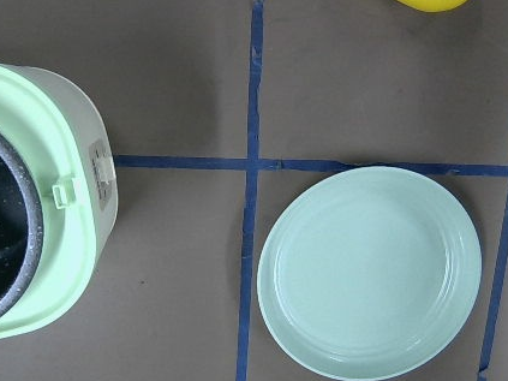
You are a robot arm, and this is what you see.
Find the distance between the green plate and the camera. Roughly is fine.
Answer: Approximately 20 inches.
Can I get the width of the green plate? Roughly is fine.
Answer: I'd say 8 inches.
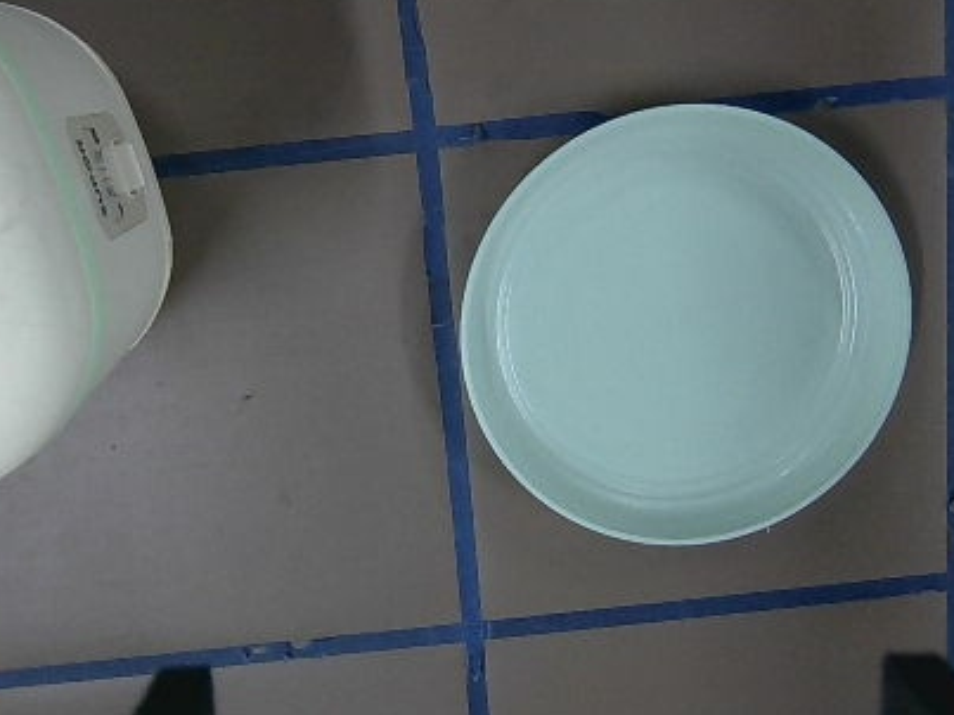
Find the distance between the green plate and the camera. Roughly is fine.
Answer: Approximately 20 inches.
